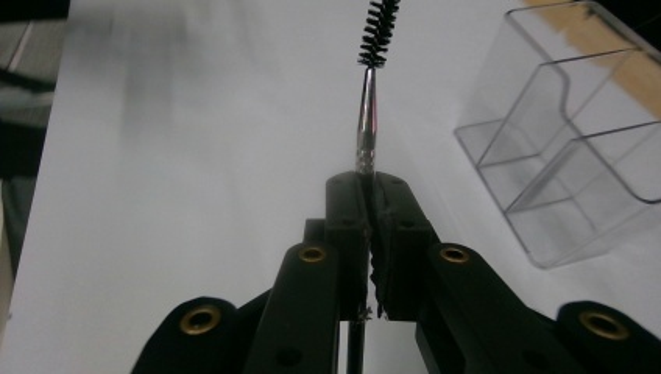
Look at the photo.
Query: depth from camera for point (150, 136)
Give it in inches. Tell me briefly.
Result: In this image, the depth of point (150, 136) is roughly 10.8 in.
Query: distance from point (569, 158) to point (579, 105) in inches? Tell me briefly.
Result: Point (569, 158) and point (579, 105) sit about 2.6 in from each other.
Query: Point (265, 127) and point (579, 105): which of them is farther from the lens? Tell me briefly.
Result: Of point (265, 127) and point (579, 105), the more distant from the viewpoint is point (265, 127).
